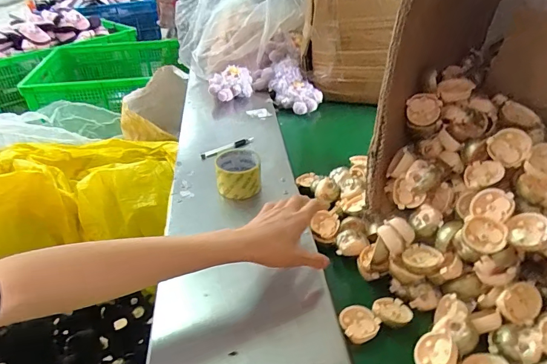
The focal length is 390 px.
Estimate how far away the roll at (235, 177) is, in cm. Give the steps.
Edge pixels: (237, 149), (237, 201)
Real size ≈ 9.9 cm
Size in pixels = 201 − 149 = 52 px
Distance from the camera = focal length × real size / size in pixels = 390 × 9.9 / 52 = 74.2 cm
